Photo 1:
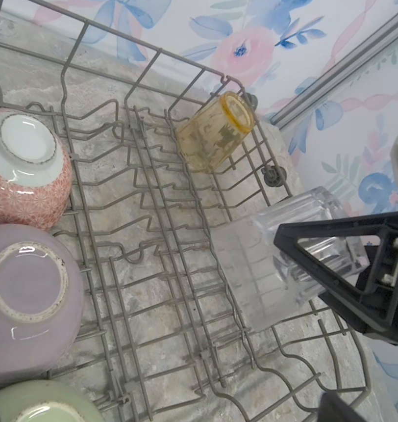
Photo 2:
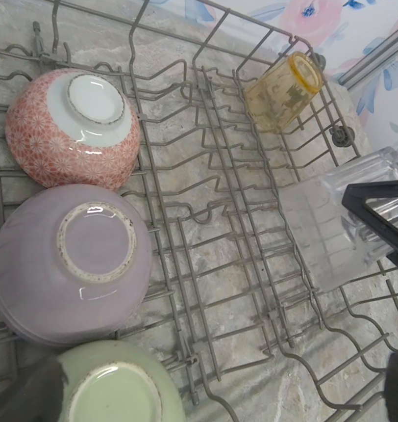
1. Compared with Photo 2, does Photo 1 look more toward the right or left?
right
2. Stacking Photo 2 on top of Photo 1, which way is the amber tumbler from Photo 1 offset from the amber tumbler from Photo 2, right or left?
left
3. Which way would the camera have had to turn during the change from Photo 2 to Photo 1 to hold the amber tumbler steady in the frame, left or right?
left
